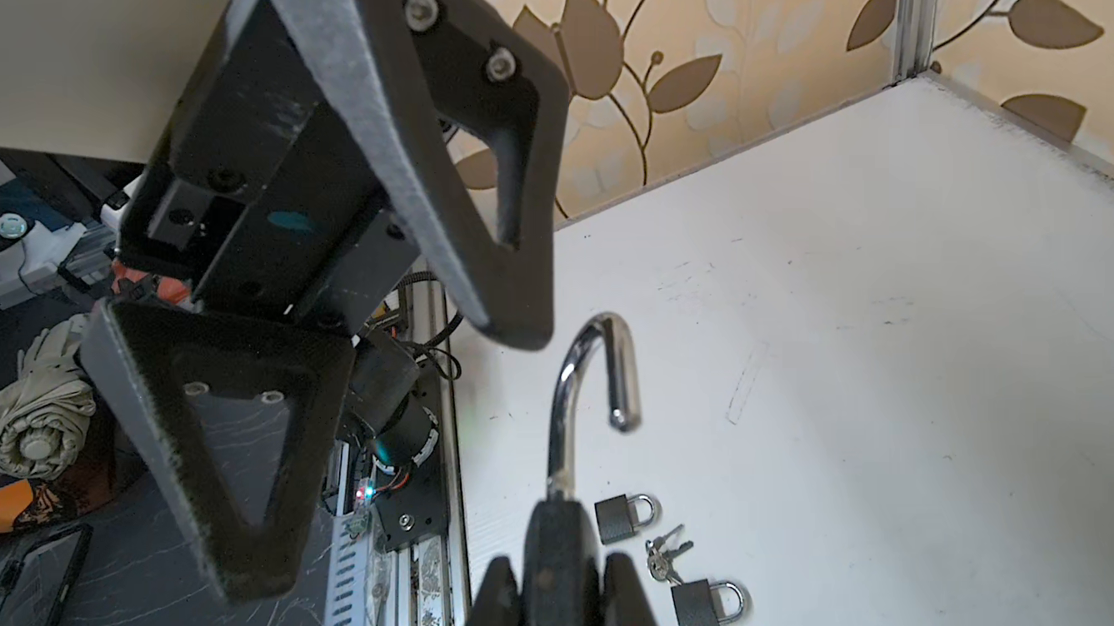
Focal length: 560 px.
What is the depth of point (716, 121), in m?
0.816
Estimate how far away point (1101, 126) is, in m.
0.585
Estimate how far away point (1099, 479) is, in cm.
39.1
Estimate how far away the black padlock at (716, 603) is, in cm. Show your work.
True size ≈ 5.4 cm
Opposite edges: (676, 613), (747, 597)
Apparent size = √((747 - 676)² + (613 - 597)²) = 73 px
Distance = focal length · true size / apparent size = 560 · 5.4 / 73 = 41.4 cm
